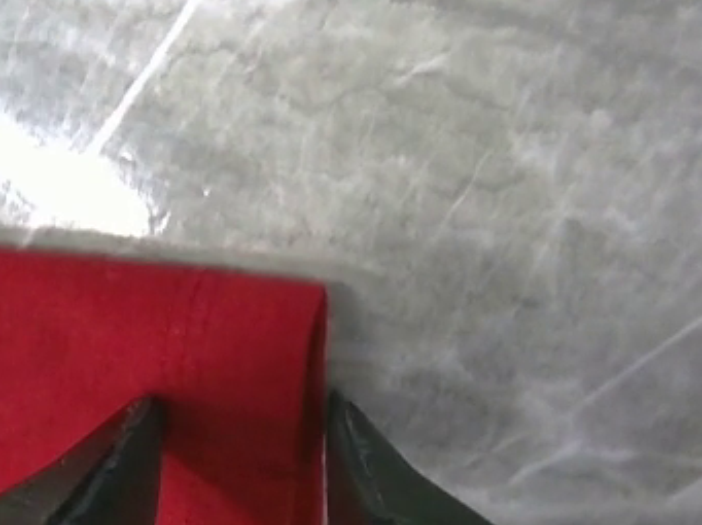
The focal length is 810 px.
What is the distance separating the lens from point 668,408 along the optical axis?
0.463 feet

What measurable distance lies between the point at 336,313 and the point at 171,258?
0.102 ft

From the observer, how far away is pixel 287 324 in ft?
0.46

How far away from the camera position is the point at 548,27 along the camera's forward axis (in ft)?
0.41

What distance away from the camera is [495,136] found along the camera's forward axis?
5.13 inches

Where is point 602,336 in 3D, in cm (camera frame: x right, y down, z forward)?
(4.1, 1.2, 13.9)

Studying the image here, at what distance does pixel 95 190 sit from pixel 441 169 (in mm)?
60

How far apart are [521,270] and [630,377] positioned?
0.03 m

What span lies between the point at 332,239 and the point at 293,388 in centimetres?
2.7

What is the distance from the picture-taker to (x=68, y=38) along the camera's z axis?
133mm

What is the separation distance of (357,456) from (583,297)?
0.05 metres

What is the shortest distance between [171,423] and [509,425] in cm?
6.2

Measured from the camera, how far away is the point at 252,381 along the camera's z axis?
0.14 m

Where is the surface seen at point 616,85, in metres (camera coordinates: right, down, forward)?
(0.039, -0.026, 0.126)

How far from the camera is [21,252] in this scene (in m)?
0.14

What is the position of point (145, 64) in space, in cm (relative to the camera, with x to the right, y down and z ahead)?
(-3.4, -3.3, 13.3)

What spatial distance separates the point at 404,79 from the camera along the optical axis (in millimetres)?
129

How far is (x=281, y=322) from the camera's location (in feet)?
0.46
